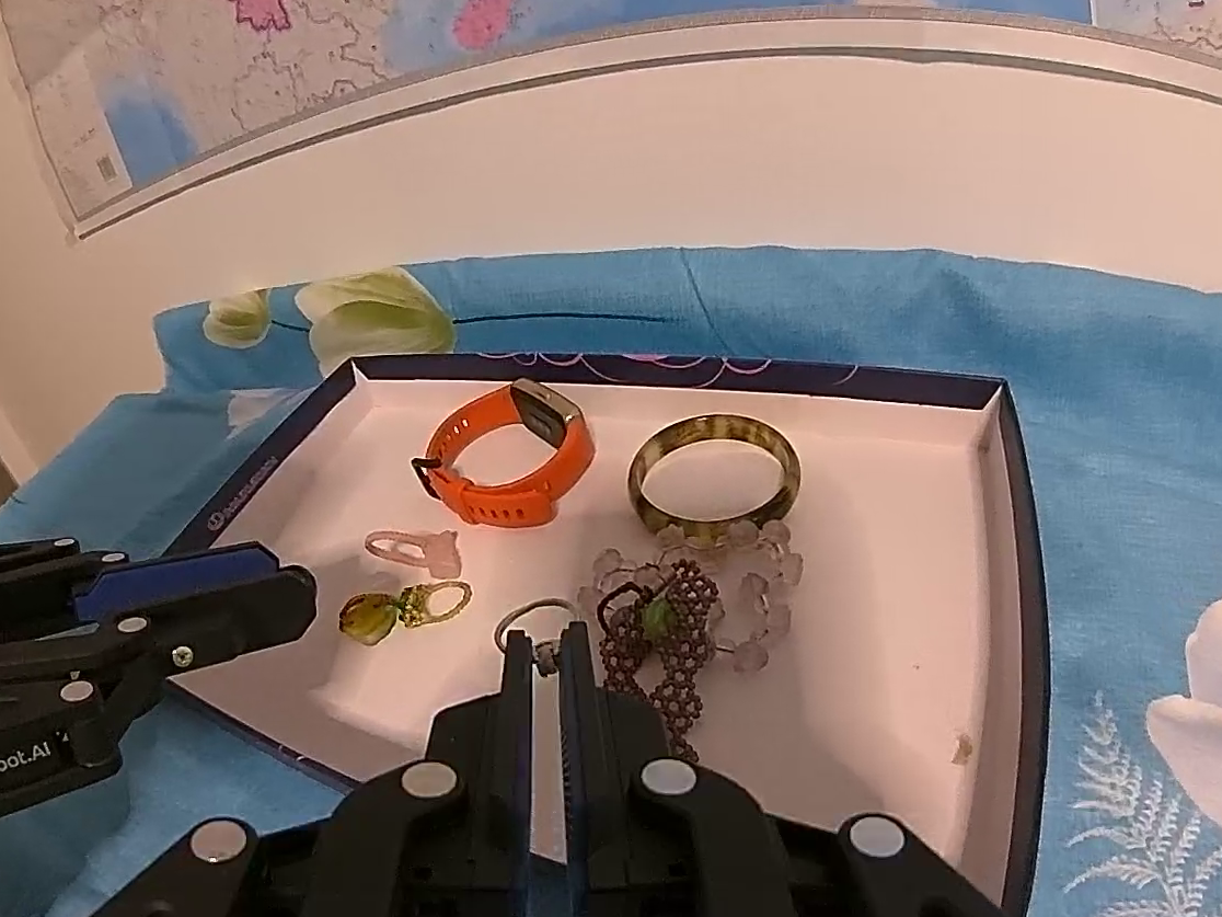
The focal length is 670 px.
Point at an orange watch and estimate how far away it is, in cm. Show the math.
Location: (556, 421)
Edges: (461, 517), (556, 393)
Size in the image = sqrt((556 - 461)**2 + (517 - 393)**2) = 156 px
Actual size ~ 6.1 cm
Distance = focal length * actual size / size in the image = 670 * 6.1 / 156 = 26.2 cm
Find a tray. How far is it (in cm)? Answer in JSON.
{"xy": [903, 692], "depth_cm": 15.8}
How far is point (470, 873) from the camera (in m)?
0.068
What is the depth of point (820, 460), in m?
0.229
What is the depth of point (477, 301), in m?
0.358
